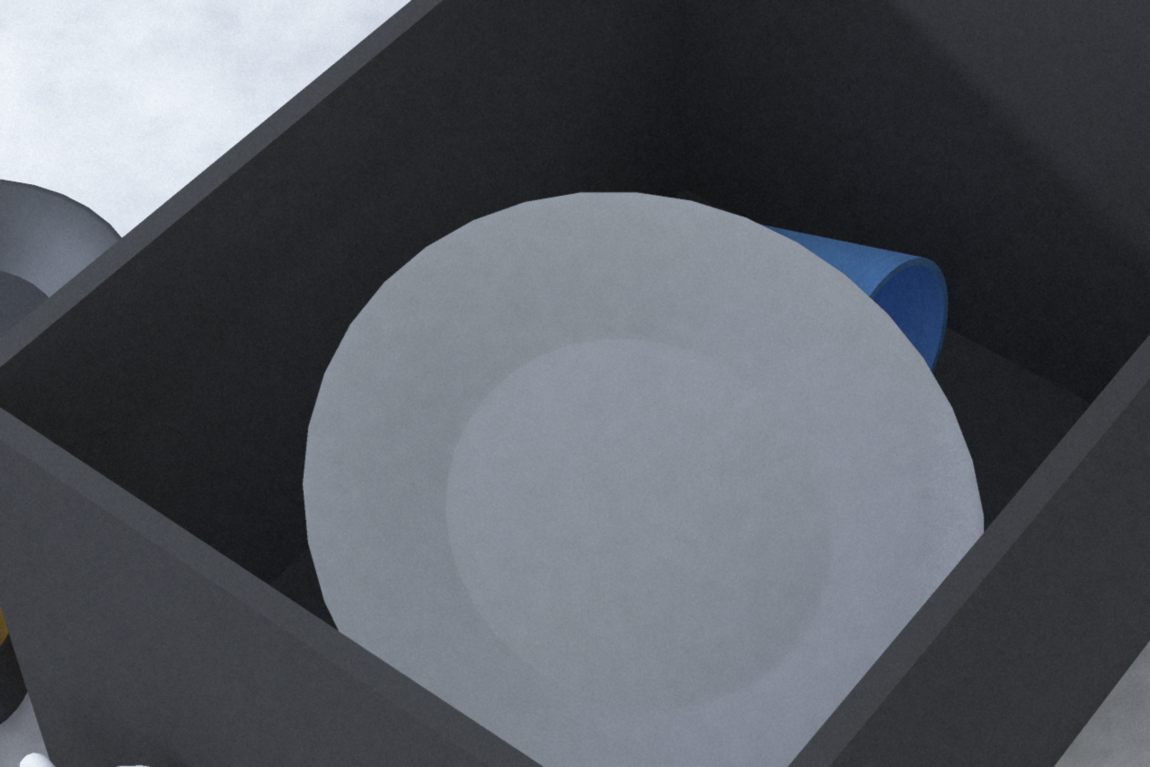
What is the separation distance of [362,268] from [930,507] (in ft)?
0.752

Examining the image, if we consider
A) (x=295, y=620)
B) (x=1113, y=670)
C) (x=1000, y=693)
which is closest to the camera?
(x=295, y=620)

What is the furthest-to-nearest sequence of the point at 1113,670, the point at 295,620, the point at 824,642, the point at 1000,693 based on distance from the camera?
the point at 1113,670 > the point at 824,642 > the point at 1000,693 > the point at 295,620

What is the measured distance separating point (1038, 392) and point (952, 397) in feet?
0.119

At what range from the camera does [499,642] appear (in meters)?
0.884

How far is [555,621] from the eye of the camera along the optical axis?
2.927 feet

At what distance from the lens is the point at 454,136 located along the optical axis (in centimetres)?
97.0

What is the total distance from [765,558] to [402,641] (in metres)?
0.141

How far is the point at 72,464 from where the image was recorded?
0.781 meters

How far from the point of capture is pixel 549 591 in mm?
896

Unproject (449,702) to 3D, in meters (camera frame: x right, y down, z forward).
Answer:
(-0.042, 0.107, 0.859)

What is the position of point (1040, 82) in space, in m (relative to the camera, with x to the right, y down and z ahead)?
(0.177, -0.115, 0.972)

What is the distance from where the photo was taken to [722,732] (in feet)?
2.900

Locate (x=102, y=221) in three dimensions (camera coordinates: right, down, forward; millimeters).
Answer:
(-207, -71, 1121)

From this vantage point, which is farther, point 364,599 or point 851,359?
point 851,359

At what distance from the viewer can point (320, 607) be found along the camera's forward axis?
1011mm

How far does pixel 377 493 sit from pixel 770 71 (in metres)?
0.289

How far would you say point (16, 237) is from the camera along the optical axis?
113.2 centimetres

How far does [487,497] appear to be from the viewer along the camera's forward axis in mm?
906

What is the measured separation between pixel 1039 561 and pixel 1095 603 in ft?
0.338

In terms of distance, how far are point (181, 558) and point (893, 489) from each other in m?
0.293

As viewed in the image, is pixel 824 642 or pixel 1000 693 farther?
pixel 824 642
